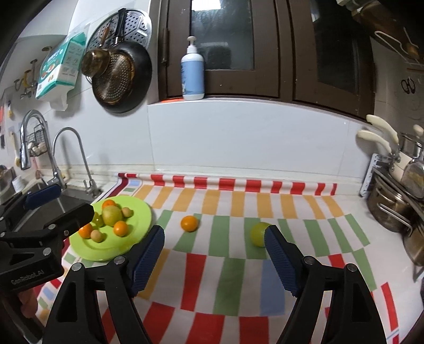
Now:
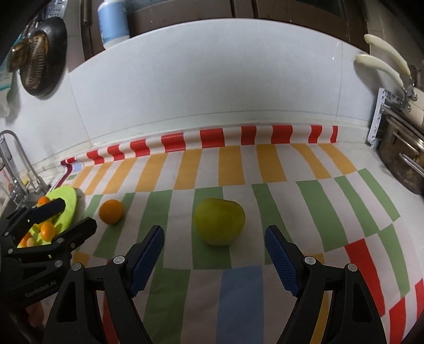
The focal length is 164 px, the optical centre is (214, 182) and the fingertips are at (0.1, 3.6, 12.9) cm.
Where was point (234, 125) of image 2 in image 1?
[268, 179]
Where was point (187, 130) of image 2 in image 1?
[238, 177]
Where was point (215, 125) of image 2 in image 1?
[256, 178]
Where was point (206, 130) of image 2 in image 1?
[251, 180]
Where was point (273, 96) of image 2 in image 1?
[295, 162]
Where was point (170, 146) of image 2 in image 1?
[223, 186]
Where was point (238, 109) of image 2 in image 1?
[272, 168]
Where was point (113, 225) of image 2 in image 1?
[188, 232]
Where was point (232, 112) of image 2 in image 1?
[267, 170]
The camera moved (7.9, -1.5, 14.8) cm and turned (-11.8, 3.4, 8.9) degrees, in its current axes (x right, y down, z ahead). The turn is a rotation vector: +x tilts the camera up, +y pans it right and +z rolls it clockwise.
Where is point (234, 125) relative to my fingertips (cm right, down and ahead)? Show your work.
In image 1: (268, 179)
Lens distortion: too large to triangulate
Depth by eye: about 28.6 cm
Right of the camera: about 3.7 cm
Down from the camera: about -10.4 cm
From the fingertips = (right, down, depth) - fingertips = (3.7, -10.4, 28.6) - (0.1, 3.6, 12.9) = (3.6, -14.0, 15.7) cm
Would closing now pinch that exact spot? no
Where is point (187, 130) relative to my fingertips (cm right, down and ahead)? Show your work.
In image 1: (238, 177)
Lens distortion: small
Corrected for the turn = (238, 177) rotated by (11.8, -3.4, -8.9) degrees = (225, 140)
Shift in x = 225 - 187 = 38 px
Pixels from centre = 225 - 214 = 11 px
Depth = (focal length * move right - pixels from centre * move ahead) / shift = (164 * 7.9 - 11 * 14.8) / 38 = (1295.6 - 162.8) / 38 = 1132.8 / 38 = 29.8 cm
Right of the camera: about -5.1 cm
Down from the camera: about -9.9 cm
From the fingertips = (right, down, depth) - fingertips = (-5.1, -9.9, 29.8) - (0.1, 3.6, 12.9) = (-5.2, -13.5, 16.9) cm
Would closing now pinch that exact spot? no
